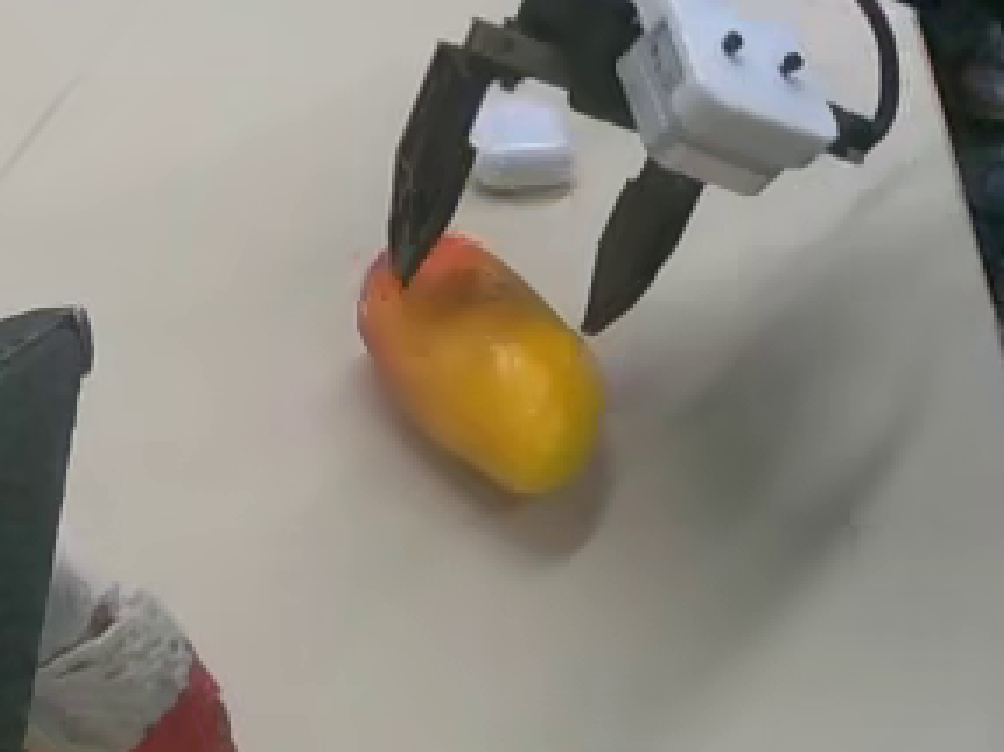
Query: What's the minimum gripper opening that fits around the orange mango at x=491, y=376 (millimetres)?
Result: 54 millimetres.
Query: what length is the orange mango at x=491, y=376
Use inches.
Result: 3.6 inches.
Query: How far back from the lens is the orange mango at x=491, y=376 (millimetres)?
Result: 403 millimetres.
